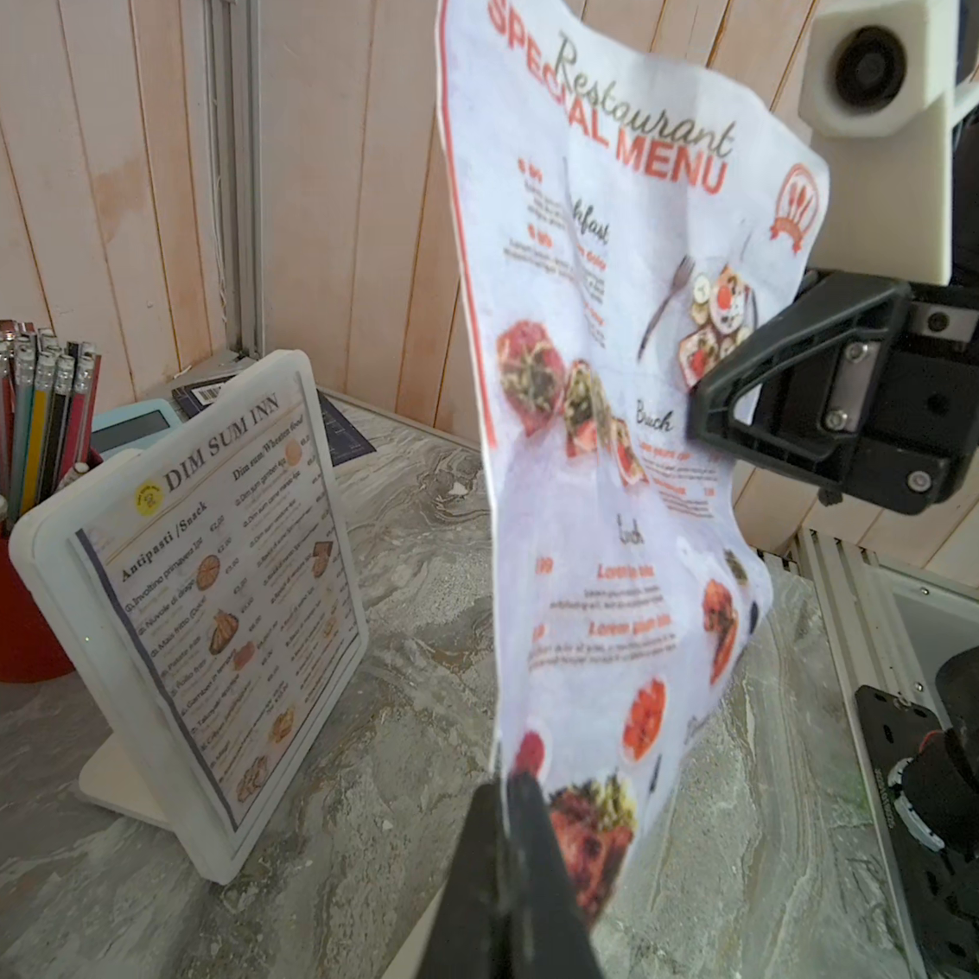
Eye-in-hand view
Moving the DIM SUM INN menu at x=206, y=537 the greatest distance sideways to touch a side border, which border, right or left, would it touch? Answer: Right.
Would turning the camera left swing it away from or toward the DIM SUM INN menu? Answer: Toward.
